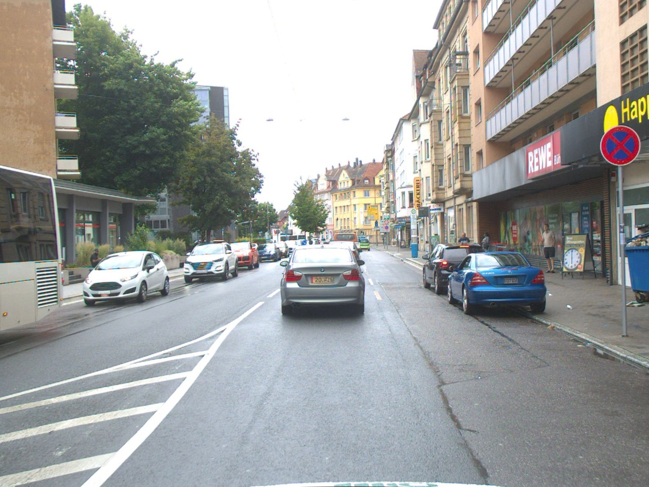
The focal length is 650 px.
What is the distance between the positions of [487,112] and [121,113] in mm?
30306

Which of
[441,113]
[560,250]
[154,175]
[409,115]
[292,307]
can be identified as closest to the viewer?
[292,307]

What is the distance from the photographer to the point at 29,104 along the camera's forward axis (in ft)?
141

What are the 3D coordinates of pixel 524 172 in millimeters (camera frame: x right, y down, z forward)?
(7308, -2467, 23653)

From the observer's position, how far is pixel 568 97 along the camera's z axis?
900 inches

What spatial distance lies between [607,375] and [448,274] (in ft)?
36.7

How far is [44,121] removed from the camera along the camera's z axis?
142ft

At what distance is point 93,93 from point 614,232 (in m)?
44.4

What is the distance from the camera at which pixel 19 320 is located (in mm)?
11515

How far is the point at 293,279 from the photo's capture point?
12.7m

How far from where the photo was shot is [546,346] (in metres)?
9.58

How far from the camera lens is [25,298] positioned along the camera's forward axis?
1178 centimetres

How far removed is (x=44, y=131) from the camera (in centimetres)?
4343

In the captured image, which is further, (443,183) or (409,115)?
(409,115)

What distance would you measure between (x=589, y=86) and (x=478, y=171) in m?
11.2

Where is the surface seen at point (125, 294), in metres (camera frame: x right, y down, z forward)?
(-5.64, 1.37, 18.84)

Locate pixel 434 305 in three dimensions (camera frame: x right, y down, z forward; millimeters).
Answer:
(2580, 1400, 15319)

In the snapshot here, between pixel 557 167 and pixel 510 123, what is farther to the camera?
pixel 510 123

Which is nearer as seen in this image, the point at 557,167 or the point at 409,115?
the point at 557,167

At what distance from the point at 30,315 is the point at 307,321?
495cm

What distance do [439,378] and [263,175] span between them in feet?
199

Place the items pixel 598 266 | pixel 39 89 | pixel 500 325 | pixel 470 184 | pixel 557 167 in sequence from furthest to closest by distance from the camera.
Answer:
pixel 39 89, pixel 470 184, pixel 598 266, pixel 557 167, pixel 500 325

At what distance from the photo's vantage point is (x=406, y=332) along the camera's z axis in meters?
10.9
